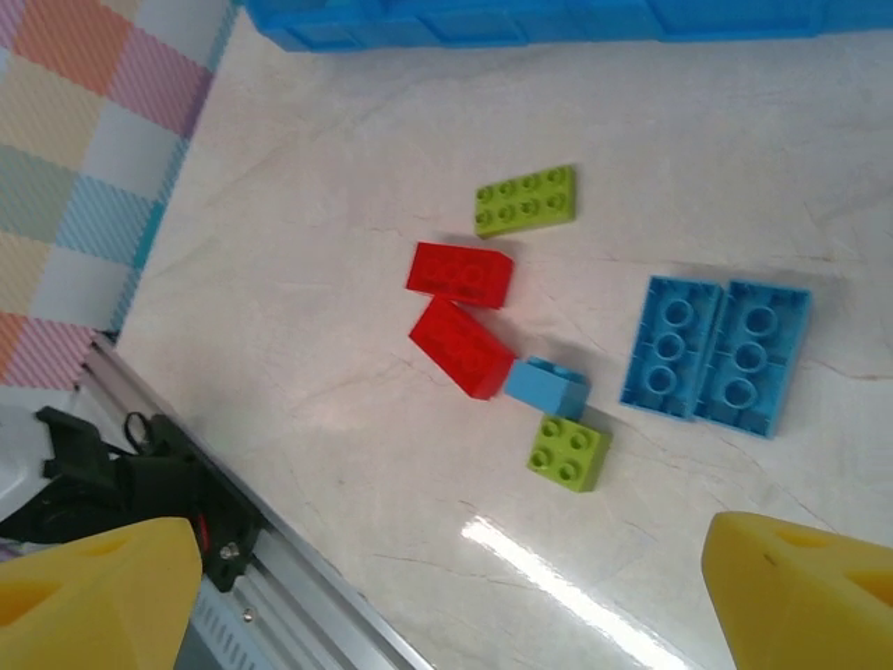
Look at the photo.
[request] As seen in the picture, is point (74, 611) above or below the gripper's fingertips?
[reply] below
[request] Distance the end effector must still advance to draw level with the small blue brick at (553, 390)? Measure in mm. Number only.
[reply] 164
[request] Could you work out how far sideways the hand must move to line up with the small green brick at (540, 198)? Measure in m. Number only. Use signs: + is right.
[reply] +0.056
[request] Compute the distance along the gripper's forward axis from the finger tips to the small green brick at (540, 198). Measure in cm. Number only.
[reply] 25.7
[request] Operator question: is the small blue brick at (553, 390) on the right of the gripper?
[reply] yep
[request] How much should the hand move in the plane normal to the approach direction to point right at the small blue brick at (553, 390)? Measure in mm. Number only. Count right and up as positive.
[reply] (+54, -71)
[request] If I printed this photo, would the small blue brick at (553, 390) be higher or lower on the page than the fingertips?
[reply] higher
